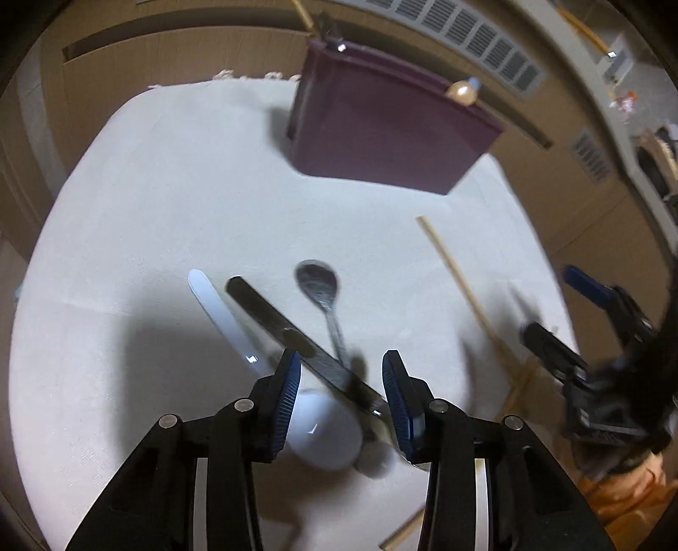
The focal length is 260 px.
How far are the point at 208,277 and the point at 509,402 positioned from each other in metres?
0.24

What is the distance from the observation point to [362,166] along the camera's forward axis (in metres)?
0.20

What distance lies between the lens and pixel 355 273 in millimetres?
170

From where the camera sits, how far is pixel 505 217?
0.970ft

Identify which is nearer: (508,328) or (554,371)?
(554,371)

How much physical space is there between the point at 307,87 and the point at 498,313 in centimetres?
24.0

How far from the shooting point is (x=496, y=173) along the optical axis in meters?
0.36

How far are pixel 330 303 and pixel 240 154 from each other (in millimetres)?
145

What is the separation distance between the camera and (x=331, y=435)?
11.6cm

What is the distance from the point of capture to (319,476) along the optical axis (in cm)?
10.6

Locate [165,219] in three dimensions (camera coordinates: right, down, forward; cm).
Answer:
(-11.4, -4.4, 13.9)

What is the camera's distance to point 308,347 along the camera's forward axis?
0.14 metres

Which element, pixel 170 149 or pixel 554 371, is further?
pixel 170 149

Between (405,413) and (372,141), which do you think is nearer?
(405,413)

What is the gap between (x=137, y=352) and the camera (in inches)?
4.00

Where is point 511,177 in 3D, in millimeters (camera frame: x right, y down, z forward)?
(369, -236, 439)

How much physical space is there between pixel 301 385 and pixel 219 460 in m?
0.08

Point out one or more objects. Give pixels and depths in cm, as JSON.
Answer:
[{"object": "dark-handled utensil", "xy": [296, 339], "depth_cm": 13.5}, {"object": "white spoon", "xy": [220, 313], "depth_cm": 12.8}]
